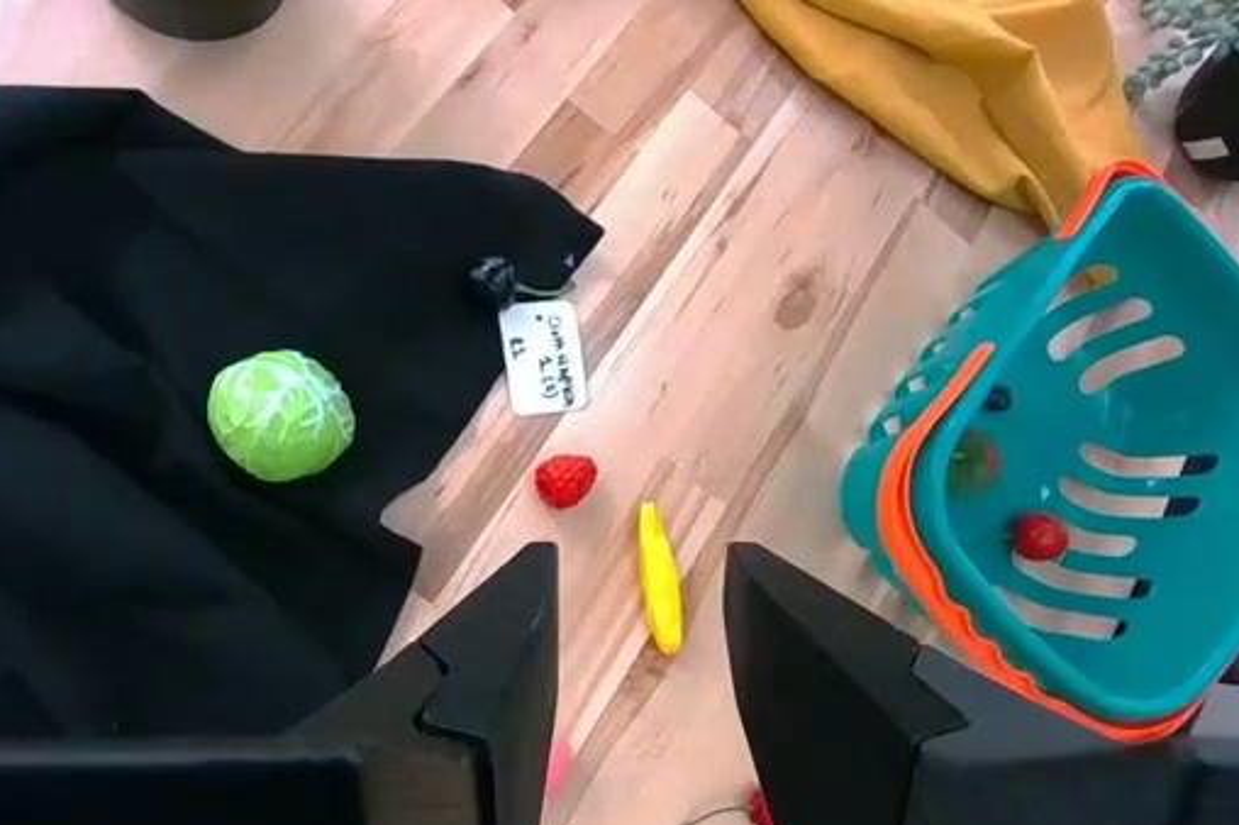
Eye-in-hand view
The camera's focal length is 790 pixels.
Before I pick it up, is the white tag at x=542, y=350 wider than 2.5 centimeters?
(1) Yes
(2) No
(1)

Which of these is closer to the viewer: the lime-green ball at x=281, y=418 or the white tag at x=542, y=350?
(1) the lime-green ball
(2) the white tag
(1)

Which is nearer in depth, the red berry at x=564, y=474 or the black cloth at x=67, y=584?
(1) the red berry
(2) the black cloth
(2)

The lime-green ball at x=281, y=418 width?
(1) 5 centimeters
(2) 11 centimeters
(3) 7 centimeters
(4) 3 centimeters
(1)

